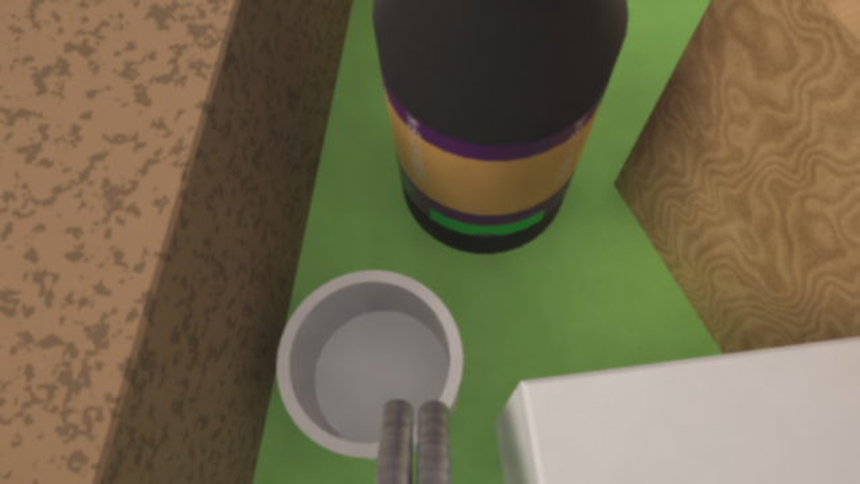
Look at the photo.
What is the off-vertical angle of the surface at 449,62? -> About 30°
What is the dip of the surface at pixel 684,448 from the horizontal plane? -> About 0°
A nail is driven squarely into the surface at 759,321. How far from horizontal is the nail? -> About 0°
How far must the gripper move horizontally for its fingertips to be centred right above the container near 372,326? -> About 2.3 centimeters
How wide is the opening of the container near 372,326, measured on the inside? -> About 3.8 centimeters
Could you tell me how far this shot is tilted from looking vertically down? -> About 21°
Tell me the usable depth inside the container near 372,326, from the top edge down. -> About 2.7 centimeters
